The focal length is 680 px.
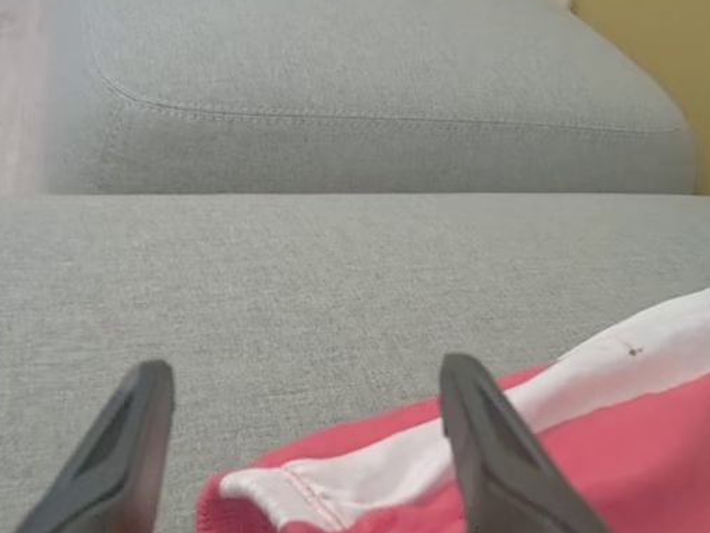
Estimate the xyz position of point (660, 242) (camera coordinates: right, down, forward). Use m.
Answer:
(0.155, -0.012, 0.361)

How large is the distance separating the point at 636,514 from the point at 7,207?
263mm

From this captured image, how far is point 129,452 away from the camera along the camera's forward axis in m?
0.081

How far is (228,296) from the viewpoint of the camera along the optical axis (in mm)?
252

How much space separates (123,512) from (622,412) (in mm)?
179

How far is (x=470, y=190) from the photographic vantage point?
55.8 centimetres

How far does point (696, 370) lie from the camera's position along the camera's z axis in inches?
9.48

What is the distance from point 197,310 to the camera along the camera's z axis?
0.241 meters

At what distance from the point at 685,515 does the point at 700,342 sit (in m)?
0.074

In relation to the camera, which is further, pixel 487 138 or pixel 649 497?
pixel 487 138

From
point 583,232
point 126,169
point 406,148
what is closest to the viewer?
point 583,232

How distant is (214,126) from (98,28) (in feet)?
0.476

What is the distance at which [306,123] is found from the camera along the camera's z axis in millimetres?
499

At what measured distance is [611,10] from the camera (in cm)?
83.2

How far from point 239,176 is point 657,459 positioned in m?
0.358

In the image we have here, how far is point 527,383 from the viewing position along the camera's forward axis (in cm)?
21.0

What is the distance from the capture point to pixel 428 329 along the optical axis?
0.841 ft

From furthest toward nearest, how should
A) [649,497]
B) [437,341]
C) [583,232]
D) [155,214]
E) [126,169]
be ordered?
[126,169] → [583,232] → [155,214] → [437,341] → [649,497]

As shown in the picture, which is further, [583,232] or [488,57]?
[488,57]

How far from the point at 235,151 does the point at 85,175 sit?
109mm

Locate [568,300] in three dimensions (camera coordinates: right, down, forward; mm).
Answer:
(89, 15, 292)

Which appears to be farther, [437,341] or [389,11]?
[389,11]

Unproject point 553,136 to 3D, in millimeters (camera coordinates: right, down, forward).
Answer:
(159, -105, 574)
